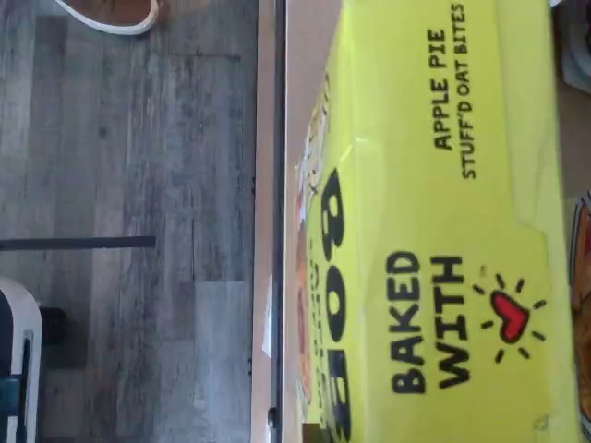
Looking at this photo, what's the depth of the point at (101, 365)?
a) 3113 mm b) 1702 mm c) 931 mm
c
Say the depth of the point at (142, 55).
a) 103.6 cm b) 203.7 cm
a
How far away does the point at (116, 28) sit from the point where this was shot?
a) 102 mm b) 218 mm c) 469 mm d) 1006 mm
d
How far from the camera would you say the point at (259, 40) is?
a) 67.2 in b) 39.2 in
b
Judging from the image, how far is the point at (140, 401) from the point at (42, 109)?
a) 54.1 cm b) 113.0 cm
a
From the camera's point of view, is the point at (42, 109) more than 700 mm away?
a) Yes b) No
a
